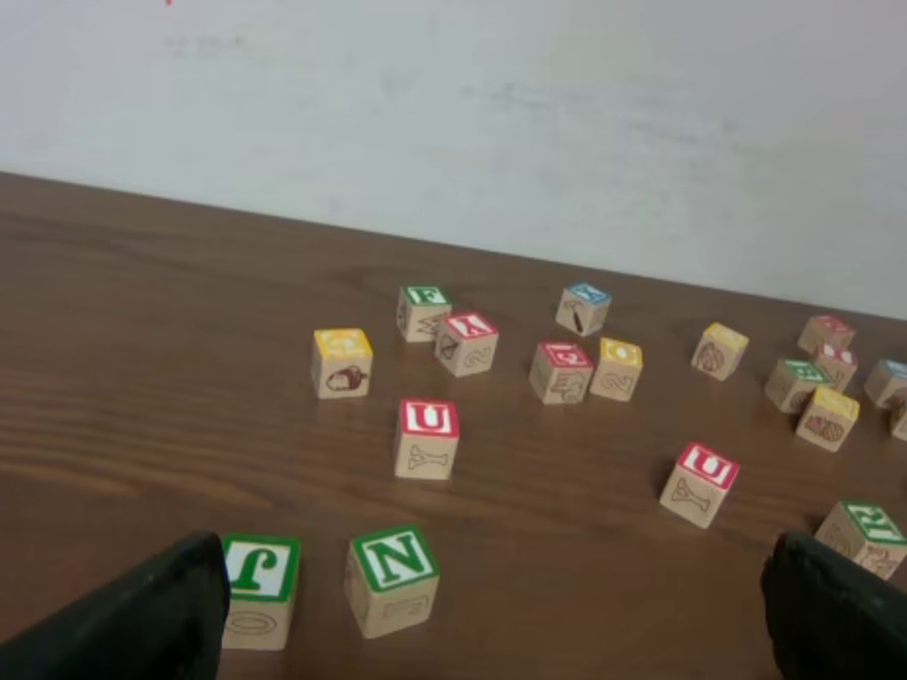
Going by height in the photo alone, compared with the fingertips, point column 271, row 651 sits lower.
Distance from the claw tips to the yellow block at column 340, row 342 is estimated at 30.2 cm.
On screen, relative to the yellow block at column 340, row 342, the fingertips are lower.
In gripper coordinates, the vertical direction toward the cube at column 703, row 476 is down.
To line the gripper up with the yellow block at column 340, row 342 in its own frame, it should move 9.0 cm to the left and 9.6 cm down.
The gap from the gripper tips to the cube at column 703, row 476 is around 28.0 cm.
